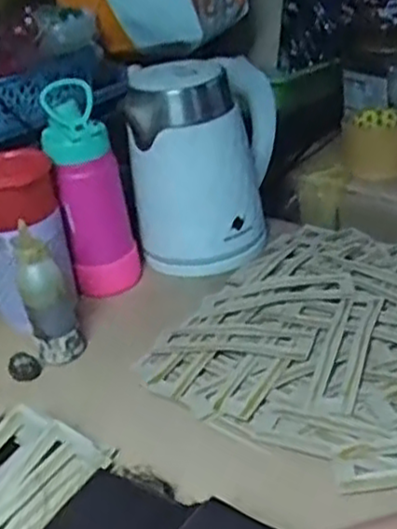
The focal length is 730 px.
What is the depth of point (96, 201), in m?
0.739
